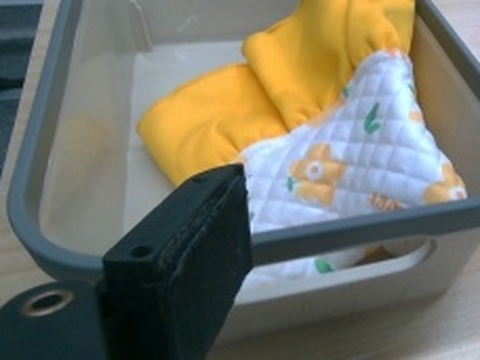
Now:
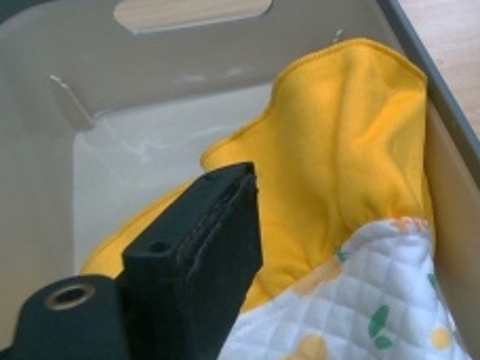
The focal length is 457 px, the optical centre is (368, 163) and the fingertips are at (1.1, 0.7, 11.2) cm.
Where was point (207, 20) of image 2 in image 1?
out of view
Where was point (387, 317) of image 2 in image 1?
[378, 110]
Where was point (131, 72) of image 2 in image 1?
[188, 10]
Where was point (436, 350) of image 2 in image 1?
[412, 121]
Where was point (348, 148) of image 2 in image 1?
[357, 9]
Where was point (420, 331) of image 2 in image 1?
[401, 110]
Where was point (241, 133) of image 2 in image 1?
[274, 29]
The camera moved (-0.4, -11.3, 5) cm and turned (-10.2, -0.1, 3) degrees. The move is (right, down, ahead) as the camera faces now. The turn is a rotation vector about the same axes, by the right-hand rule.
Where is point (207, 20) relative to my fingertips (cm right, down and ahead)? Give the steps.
Same point in image 1: out of view, so can't triangulate
Estimated depth ≈ 26.7 cm
Right of the camera = (x - centre x) · depth / focal length = (207 - 368) · 26.7 / 457 = -9.4 cm
Down from the camera = (y - centre y) · depth / focal length = (20 - 163) · 26.7 / 457 = -8.4 cm
From the fingertips = (right, down, depth) - fingertips = (-9.4, -8.4, 26.7) - (1.1, 0.7, 11.2) = (-10.5, -9.1, 15.5) cm
Between the fingers? no
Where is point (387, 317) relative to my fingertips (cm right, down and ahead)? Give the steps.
Same point in image 1: (378, 110)
Lens distortion: small
With the camera's turn undone = (378, 110) rotated by (10.2, 0.1, -3) degrees = (374, 24)
Disparity in y = 24 - 317 = -293 px
Pixels from centre = 24 - 163 = -139 px
Depth = (focal length · move down - pixels from centre · move ahead) / disparity = (457 · (-11.3) - (-139) · 5) / (-293) = (-5164.1 - (-695)) / (-293) = -4469.1 / (-293) = 15.3 cm
Right of the camera = (x - centre x) · depth / focal length = (387 - 368) · 15.3 / 457 = 0.6 cm
Down from the camera = (y - centre y) · depth / focal length = (317 - 163) · 15.3 / 457 = 5.2 cm
From the fingertips = (right, down, depth) - fingertips = (0.6, 5.2, 15.3) - (1.1, 0.7, 11.2) = (-0.5, 4.5, 4.1) cm
Between the fingers? no
